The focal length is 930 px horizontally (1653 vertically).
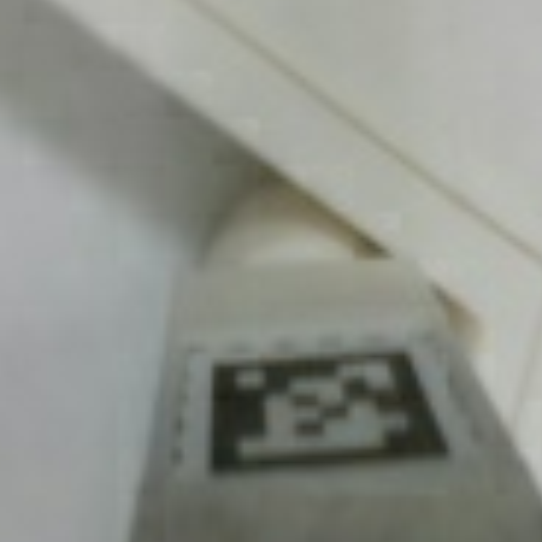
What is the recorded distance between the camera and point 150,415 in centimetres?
14.4

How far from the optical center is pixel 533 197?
118mm

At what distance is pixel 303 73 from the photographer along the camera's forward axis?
0.12m

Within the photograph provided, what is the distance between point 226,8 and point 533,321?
4.5cm

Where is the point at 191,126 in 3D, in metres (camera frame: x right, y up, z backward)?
(-0.012, 0.012, -0.139)

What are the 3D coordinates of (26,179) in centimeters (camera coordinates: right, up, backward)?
(-3.7, 0.8, -13.9)

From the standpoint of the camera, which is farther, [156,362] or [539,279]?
[156,362]

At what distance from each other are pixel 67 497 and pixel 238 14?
0.185 ft

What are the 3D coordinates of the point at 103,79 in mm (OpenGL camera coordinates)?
(-25, 16, -138)

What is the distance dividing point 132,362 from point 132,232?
0.01 metres

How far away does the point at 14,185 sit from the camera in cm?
13.9

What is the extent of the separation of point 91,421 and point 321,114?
0.165 feet

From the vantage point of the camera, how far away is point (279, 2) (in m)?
0.11

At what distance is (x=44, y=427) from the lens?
14.4 cm

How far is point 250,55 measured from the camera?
11.4 cm

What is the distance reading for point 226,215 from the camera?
13.9 cm

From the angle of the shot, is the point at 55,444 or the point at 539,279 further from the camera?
the point at 55,444

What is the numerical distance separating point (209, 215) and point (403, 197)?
0.114ft

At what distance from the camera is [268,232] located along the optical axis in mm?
125
